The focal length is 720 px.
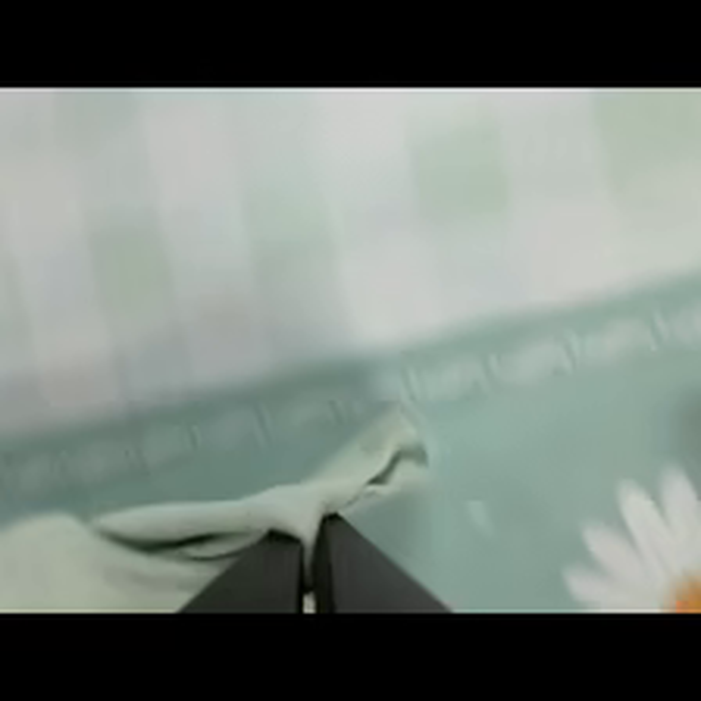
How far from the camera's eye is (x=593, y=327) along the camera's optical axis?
1.053 ft

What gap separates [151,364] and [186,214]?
0.077 m

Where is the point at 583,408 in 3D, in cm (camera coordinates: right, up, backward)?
(12.5, -0.9, -32.2)

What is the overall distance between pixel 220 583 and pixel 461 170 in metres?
0.250

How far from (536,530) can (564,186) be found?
0.156 m

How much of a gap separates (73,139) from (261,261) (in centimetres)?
11.6

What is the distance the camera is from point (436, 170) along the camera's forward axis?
0.333 metres

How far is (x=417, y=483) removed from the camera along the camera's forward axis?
13.22 inches

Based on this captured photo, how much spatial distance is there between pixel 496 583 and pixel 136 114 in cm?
28.6

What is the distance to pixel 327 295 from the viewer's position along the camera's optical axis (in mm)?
343

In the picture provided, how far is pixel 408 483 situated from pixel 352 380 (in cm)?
5.5

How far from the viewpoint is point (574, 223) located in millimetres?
322

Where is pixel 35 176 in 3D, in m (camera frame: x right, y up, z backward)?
(-0.137, 0.109, -0.367)

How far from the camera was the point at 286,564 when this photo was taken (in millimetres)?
153

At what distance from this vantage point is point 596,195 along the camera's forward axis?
1.051 ft

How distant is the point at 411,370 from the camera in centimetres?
33.6

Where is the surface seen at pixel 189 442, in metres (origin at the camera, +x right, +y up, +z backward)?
(-0.057, -0.027, -0.358)

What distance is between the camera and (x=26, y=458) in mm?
373
